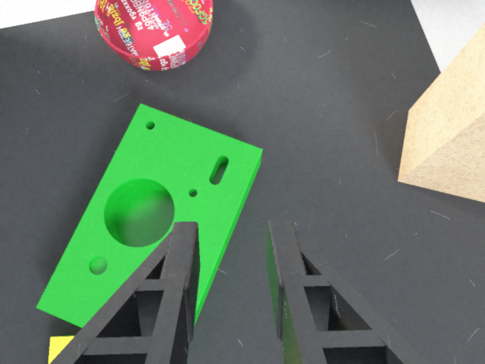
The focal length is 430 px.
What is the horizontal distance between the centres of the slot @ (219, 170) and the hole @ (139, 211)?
5.5 cm
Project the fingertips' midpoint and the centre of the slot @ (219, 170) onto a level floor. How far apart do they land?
7.0 cm
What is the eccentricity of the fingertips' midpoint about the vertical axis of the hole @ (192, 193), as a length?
6.1 cm
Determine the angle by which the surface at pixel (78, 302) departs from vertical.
90 degrees
